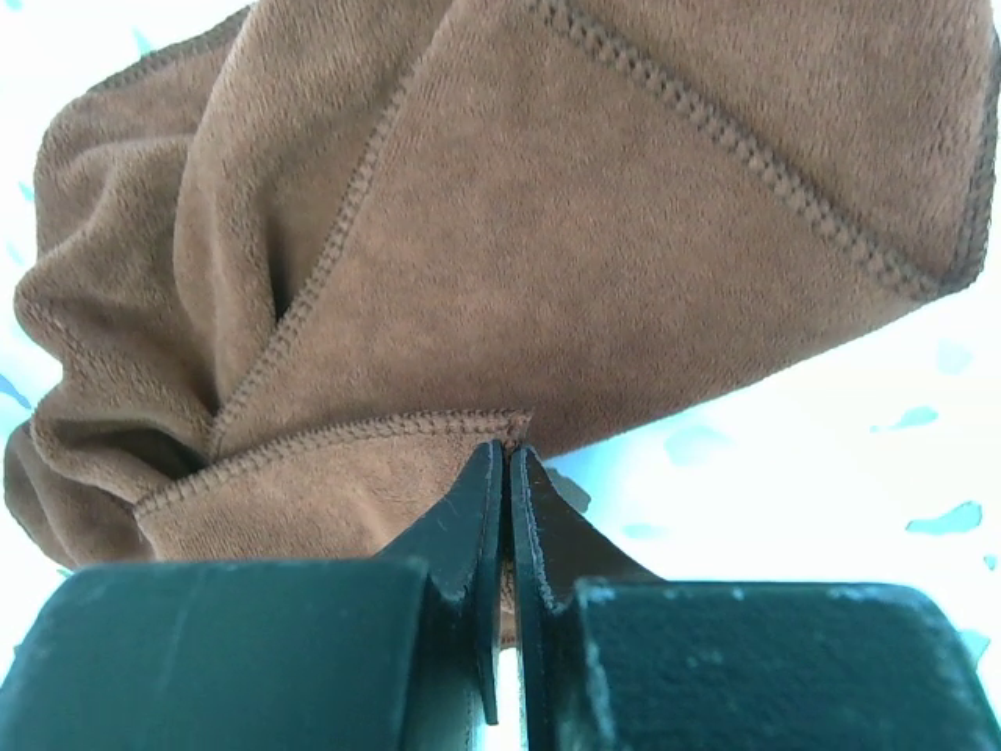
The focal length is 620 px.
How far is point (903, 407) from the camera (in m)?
0.162
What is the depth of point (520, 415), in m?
0.164
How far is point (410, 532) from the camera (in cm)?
9.1
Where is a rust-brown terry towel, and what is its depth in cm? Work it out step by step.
Position in the image: (355, 235)
Endpoints: (21, 283), (968, 283)
Size in pixels = 968 - 21 = 947 px
Real size ≈ 25.9 cm
Distance from the camera = focal length · real size / size in pixels = 620 · 25.9 / 947 = 17.0 cm
